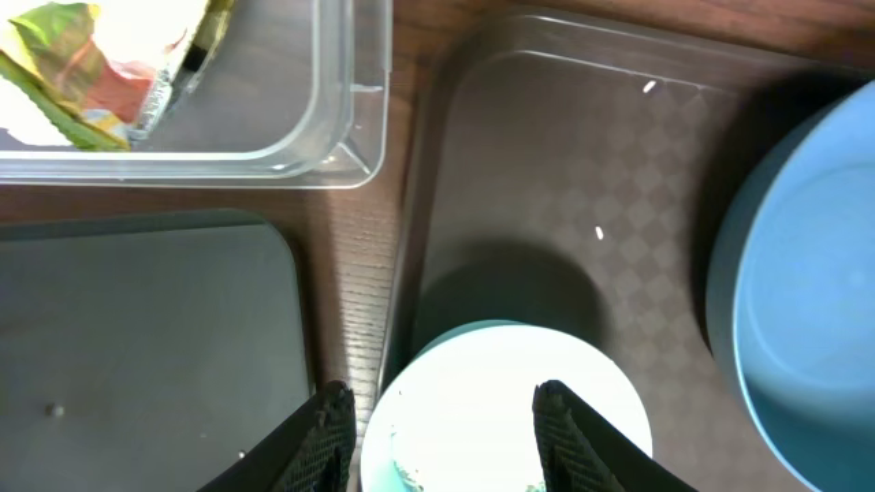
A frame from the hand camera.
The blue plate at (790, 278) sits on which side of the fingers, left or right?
Right.
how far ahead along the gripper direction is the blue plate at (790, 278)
4.9 in.
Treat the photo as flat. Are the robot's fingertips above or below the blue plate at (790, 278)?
Below.
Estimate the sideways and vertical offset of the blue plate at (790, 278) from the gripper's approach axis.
7.1 in to the right; 1.6 in down.
